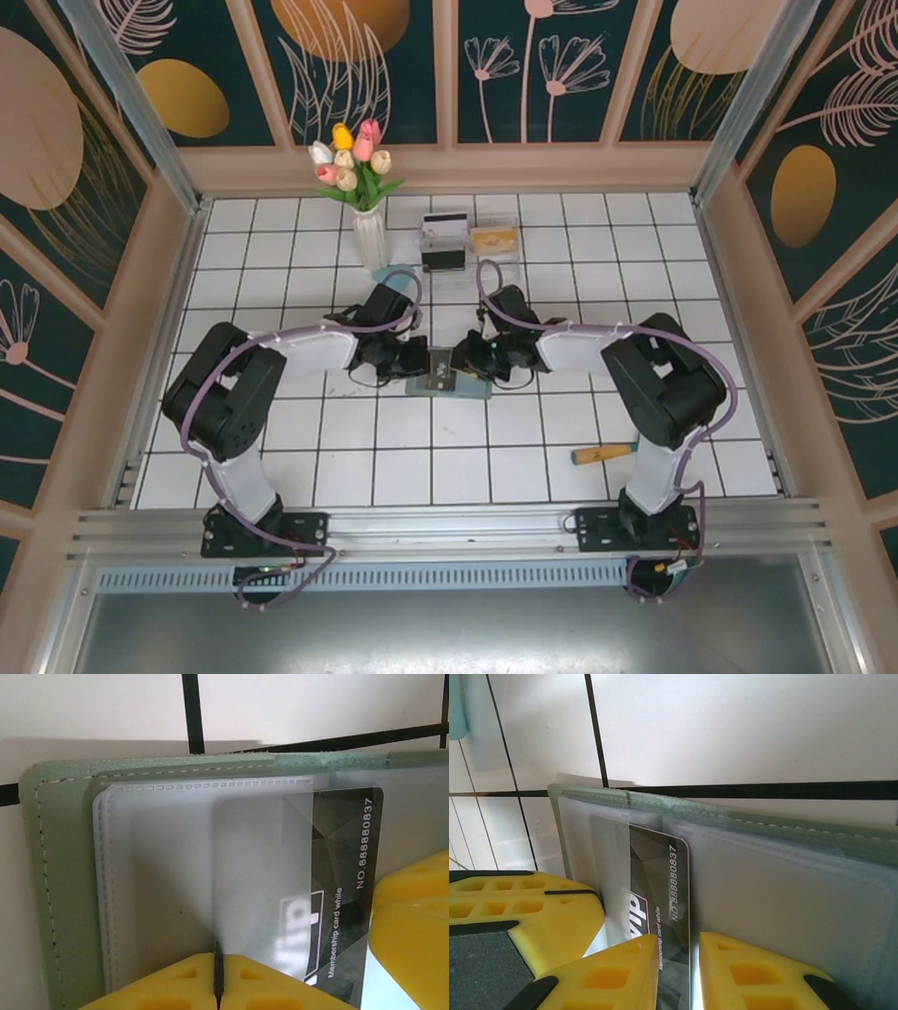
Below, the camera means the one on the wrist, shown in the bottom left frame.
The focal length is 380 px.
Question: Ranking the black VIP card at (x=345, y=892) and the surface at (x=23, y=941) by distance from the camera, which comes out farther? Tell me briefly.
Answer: the black VIP card at (x=345, y=892)

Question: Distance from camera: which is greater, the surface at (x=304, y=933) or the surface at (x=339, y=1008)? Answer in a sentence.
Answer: The surface at (x=304, y=933) is farther.

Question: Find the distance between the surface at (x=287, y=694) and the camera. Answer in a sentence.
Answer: It's roughly 99mm from the lens.

